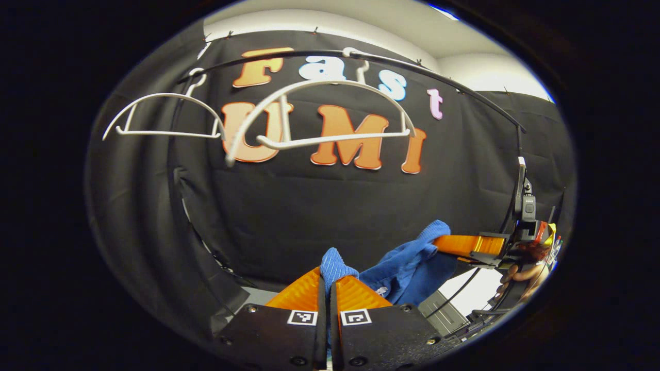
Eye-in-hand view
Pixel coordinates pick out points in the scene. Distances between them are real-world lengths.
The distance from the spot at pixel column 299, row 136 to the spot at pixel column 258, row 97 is 10.9 in.
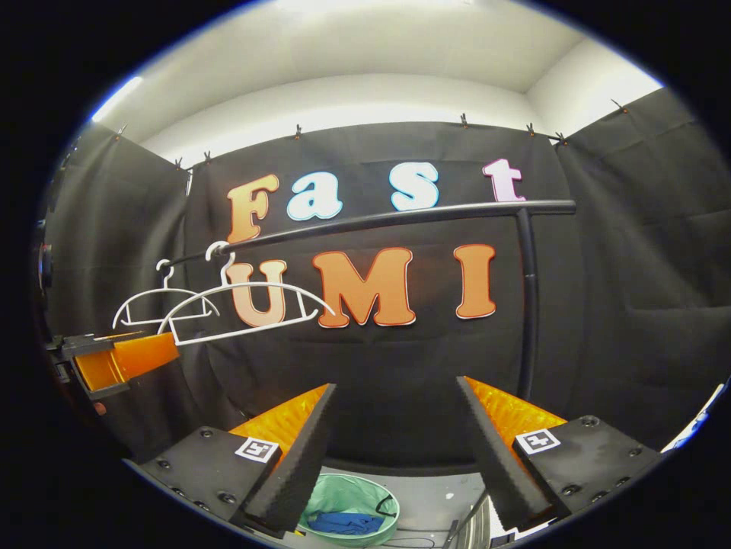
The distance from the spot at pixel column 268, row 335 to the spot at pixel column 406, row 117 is 54.2 in.
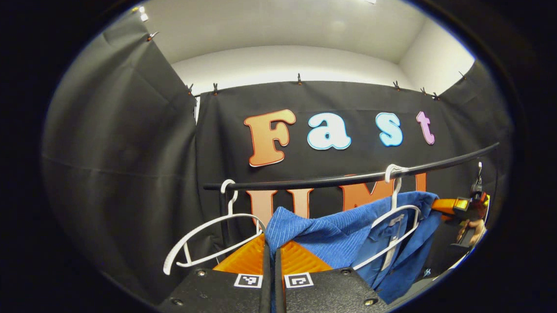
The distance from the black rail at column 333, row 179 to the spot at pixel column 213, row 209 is 25.9 in.
